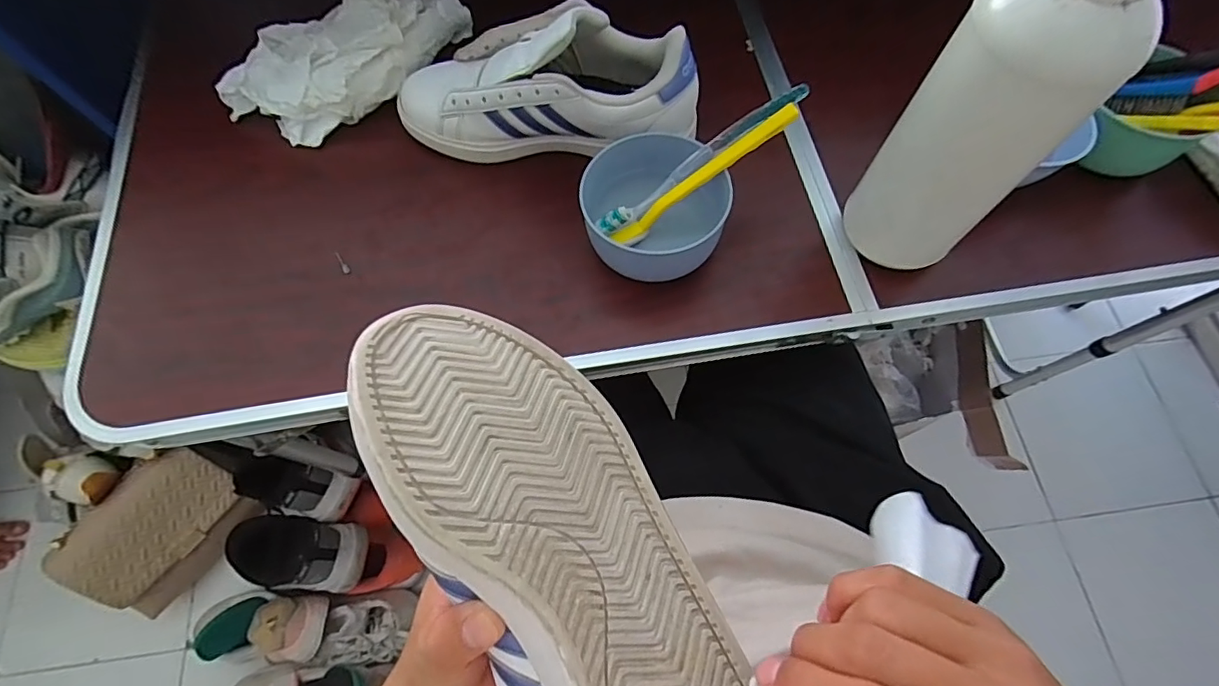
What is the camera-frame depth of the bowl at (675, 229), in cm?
41.3
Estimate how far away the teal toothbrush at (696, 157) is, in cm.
39.6
